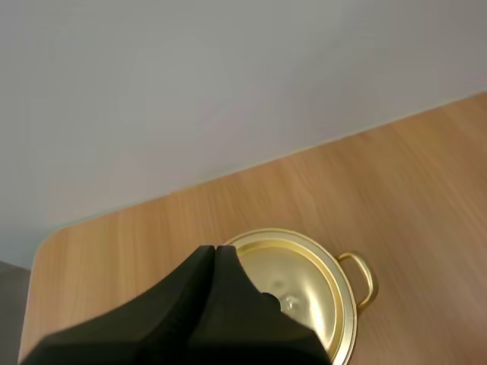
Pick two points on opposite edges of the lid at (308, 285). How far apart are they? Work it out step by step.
Physical span: about 14.5 cm
Opposite edges: (252, 231), (356, 332)
Apparent span = sqrt((356 - 252)^2 + (332 - 231)^2) = 145 px
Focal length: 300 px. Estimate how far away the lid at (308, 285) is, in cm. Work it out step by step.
Distance from the camera = focal length * physical span / apparent span = 300 * 14.5 / 145 = 30.0 cm
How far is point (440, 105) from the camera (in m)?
0.453
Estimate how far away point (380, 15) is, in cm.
29.5
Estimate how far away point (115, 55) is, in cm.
26.2
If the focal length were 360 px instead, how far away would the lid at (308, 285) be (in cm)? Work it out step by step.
Distance from the camera = focal length * physical span / apparent span = 360 * 14.5 / 145 = 36.0 cm
